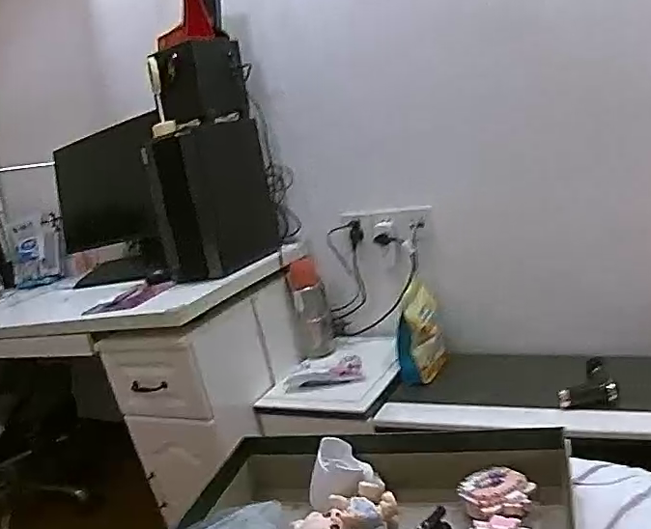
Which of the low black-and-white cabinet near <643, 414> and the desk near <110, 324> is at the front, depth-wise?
low black-and-white cabinet
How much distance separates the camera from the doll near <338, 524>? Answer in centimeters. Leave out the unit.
39.3
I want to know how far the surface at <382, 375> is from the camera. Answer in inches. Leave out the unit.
54.8
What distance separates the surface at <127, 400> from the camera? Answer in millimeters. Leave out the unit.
1366
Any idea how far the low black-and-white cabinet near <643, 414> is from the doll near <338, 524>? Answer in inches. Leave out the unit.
35.5
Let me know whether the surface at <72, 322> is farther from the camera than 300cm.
nope
